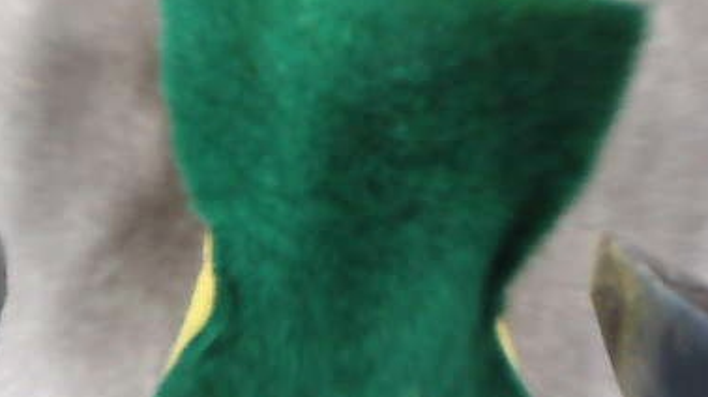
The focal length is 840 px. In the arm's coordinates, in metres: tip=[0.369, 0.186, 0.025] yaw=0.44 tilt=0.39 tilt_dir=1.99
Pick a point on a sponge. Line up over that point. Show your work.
Sponge: at (394, 109)
Going straight down, the gripper lands at: (302, 256)
Error right in the picture ≈ 0.012 m
Error up in the picture ≈ 0.023 m
Picture right, in the arm's axes = (cos(yaw), sin(yaw)) = (cos(0.44), sin(0.44)) = (0.905, 0.426)
Picture up, in the arm's axes = (-sin(yaw), cos(yaw)) = (-0.426, 0.905)
Move = error right * picture right + error up * picture up = 0.012 * (0.905, 0.426) + 0.023 * (-0.426, 0.905) = (0.001, 0.026) m
Target = tip + move = (0.369, 0.186) + (0.001, 0.026) = (0.370, 0.212) m
Length of the move = sqrt(0.001^2 + 0.026^2) = 0.026 m
Lined up before moving (within 0.02 m)? 0.026 >= 0.02, so no
